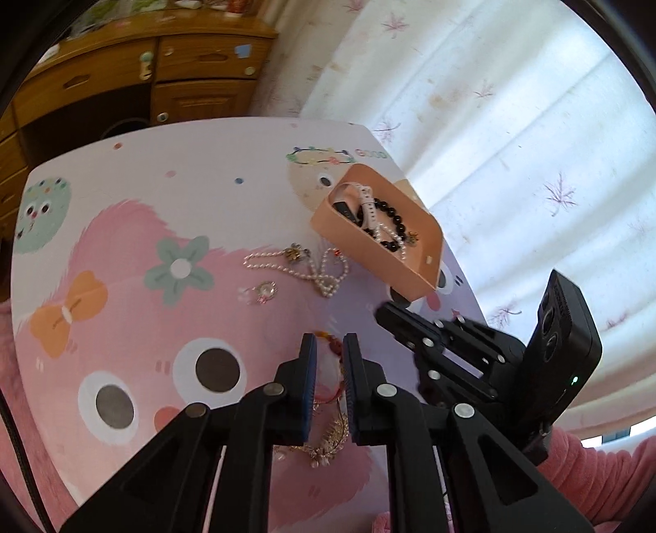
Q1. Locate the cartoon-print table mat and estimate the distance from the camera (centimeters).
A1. (123, 246), 19.5 cm

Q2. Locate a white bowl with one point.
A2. Not in the image

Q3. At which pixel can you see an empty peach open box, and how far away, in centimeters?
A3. No empty peach open box in view

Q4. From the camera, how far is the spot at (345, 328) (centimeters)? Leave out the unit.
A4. 27.6

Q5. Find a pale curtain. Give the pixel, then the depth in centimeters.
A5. (513, 123), 28.6 cm

